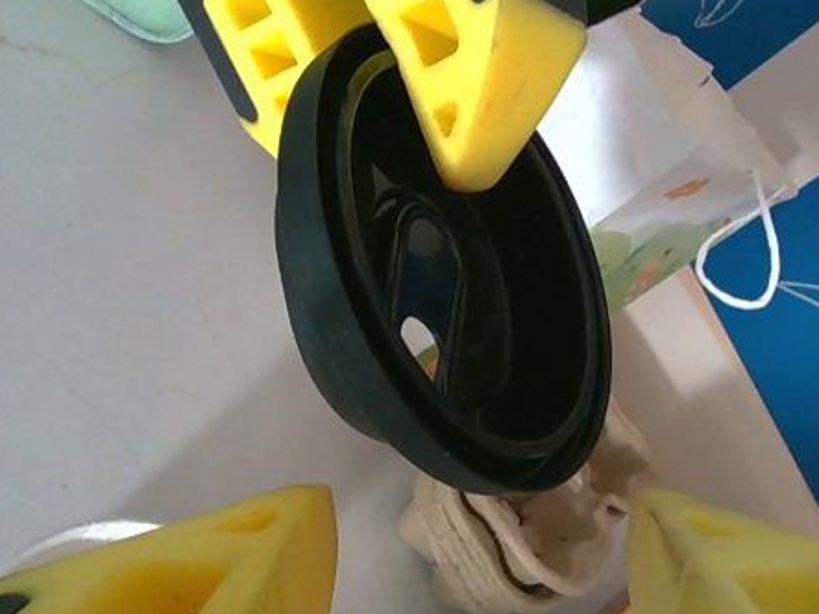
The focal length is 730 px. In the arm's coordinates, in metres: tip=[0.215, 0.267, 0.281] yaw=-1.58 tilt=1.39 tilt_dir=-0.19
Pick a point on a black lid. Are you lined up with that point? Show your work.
Black lid: pixel (444, 320)
Spot straight below the gripper: below the image
Gap right in the image ≈ 0.007 m
Gap up in the image ≈ 0.054 m
Image right, in the arm's axes = (cos(yaw), sin(yaw)) = (cos(-1.58), sin(-1.58)) = (-0.009, -1.000)
Image up, in the arm's axes = (-sin(yaw), cos(yaw)) = (1.000, -0.009)
Move = gap right × image right + gap up × image up = 0.007 × (-0.009, -1.000) + 0.054 × (1.000, -0.009) = (0.054, -0.007) m
New position = tip + move = (0.215, 0.267) + (0.054, -0.007) = (0.269, 0.260) m
Distance to move = √(0.054² + (-0.007)²) = 0.054 m
Lined up (within 0.02 m)? 0.054 ≥ 0.02, so no
